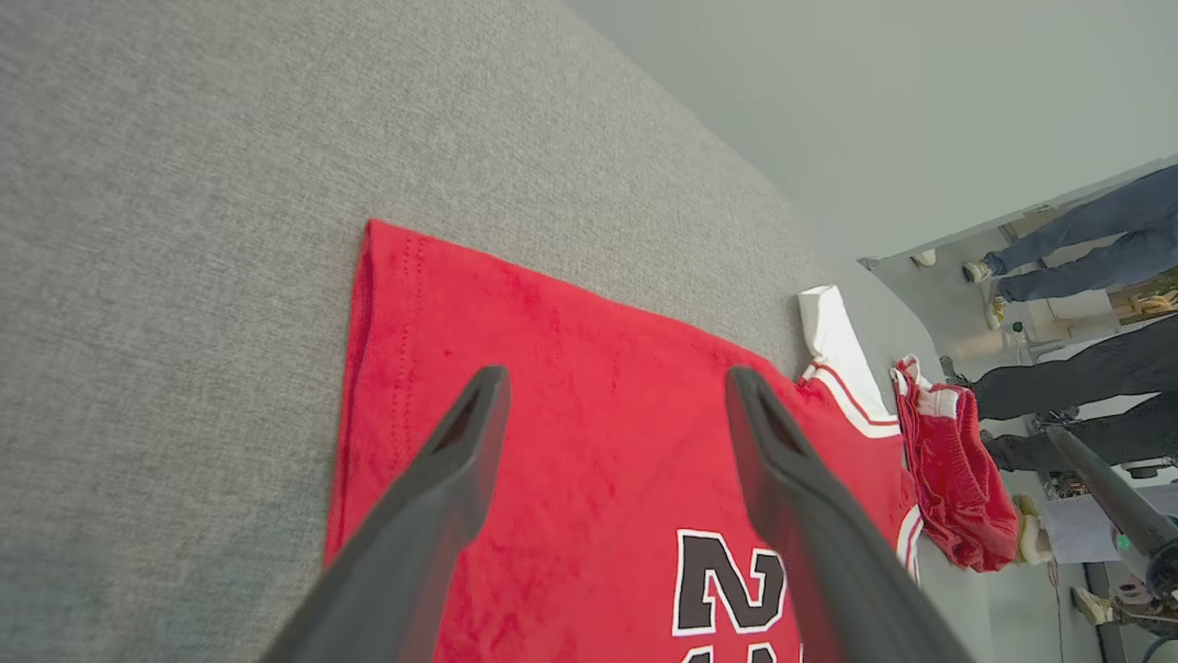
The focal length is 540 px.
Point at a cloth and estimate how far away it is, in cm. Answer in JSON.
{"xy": [963, 498], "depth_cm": 40.9}
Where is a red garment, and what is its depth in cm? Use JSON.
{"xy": [592, 649], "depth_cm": 18.6}
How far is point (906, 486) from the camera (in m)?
0.384
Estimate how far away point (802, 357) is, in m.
0.345
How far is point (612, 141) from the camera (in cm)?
27.2
